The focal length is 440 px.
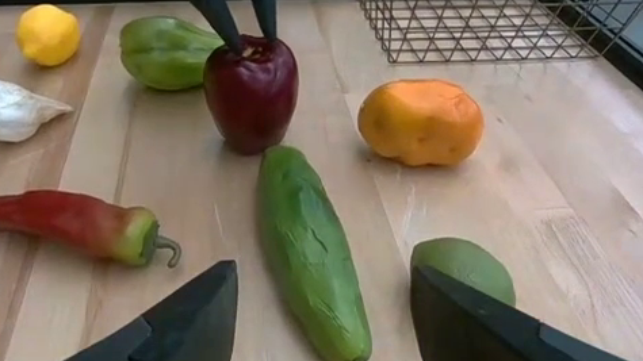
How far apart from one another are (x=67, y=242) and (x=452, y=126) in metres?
0.264

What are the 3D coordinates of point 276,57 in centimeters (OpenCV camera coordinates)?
(-3.1, -8.5, 30.7)

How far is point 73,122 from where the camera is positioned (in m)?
0.357

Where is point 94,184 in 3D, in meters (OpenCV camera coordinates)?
(-0.166, 0.003, 0.310)

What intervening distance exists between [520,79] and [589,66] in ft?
0.290

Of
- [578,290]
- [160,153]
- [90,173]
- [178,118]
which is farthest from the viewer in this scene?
[178,118]

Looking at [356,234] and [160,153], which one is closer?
[356,234]

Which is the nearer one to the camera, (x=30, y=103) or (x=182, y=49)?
(x=30, y=103)

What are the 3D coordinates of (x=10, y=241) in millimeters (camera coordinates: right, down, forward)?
(-202, 39, 268)

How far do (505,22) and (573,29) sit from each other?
0.074 m

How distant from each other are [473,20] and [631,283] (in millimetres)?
362

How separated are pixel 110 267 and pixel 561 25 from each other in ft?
1.844

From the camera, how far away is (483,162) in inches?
14.35

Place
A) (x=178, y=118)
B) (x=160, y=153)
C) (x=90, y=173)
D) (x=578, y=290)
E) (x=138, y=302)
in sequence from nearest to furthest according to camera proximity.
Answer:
(x=138, y=302)
(x=578, y=290)
(x=90, y=173)
(x=160, y=153)
(x=178, y=118)

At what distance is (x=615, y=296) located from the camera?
0.930 ft

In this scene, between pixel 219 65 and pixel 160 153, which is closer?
pixel 219 65

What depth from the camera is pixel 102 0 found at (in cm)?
51.4

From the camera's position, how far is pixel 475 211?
0.325m

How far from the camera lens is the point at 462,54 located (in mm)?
486

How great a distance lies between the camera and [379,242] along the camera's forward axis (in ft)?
0.974

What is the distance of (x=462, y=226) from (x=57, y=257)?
27.0 cm

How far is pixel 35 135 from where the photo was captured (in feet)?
1.118

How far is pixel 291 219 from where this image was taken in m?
0.254
